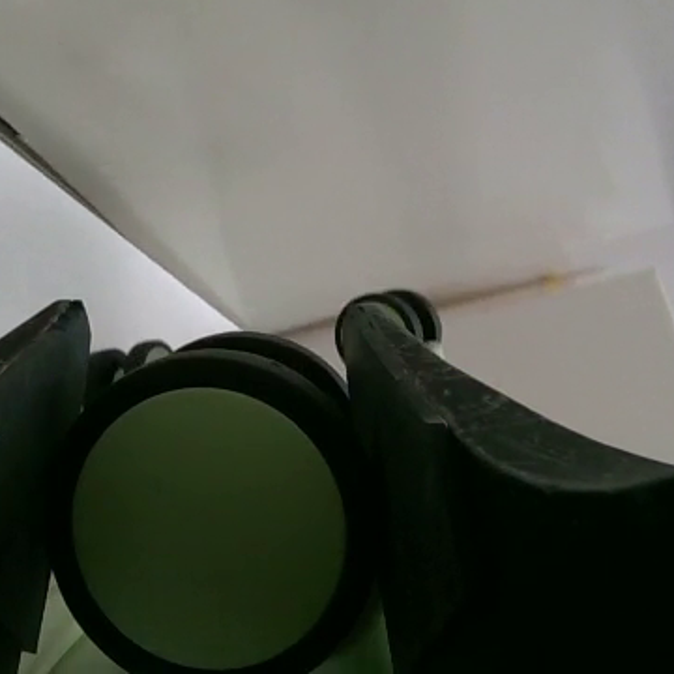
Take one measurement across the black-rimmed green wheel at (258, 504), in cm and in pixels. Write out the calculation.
Physical size ~ 4.8 cm
Opposite edges: (51, 504), (371, 504)
Size in pixels = 371 - 51 = 320 px
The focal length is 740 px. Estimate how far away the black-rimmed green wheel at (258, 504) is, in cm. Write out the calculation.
Distance from the camera = focal length * physical size / size in pixels = 740 * 4.8 / 320 = 11.1 cm
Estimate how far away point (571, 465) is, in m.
0.065
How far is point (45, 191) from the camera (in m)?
0.469
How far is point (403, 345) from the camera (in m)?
0.114
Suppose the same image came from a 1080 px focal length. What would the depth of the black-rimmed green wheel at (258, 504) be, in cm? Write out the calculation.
Distance from the camera = focal length * physical size / size in pixels = 1080 * 4.8 / 320 = 16.2 cm
